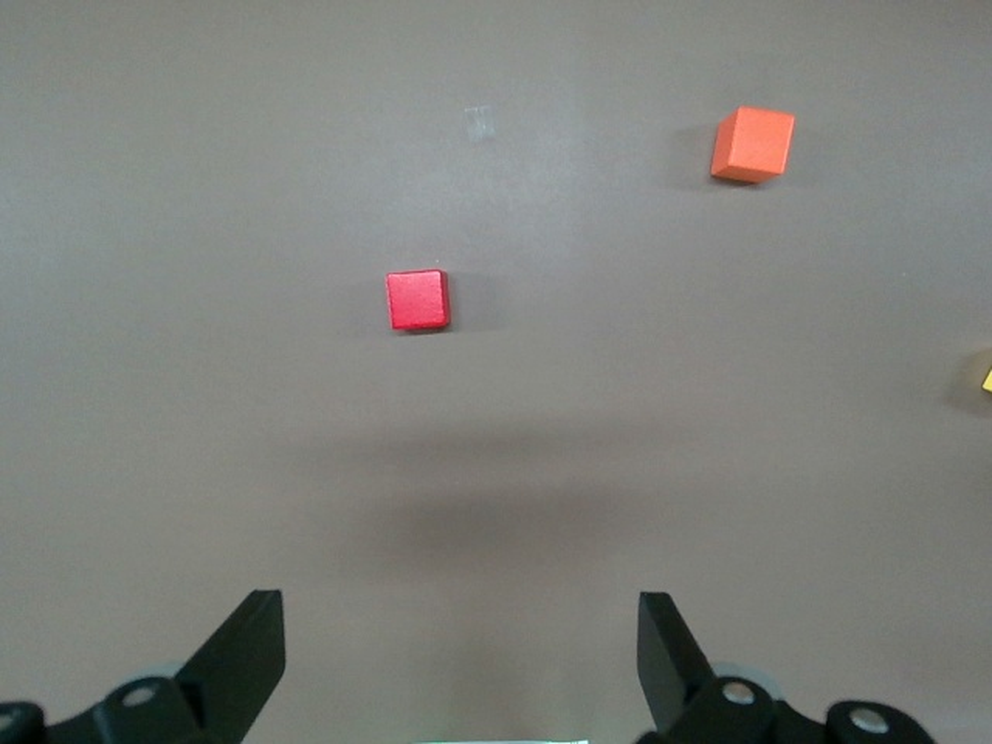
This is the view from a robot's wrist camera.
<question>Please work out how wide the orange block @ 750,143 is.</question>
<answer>I'd say 0.064 metres.</answer>
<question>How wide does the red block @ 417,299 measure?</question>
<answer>The red block @ 417,299: about 0.054 metres.</answer>
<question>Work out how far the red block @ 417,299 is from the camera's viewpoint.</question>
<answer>Estimated at 0.532 metres.</answer>
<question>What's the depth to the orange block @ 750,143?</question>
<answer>Maybe 0.510 metres.</answer>
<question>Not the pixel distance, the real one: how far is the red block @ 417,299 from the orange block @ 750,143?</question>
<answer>About 0.317 metres, straight-line.</answer>
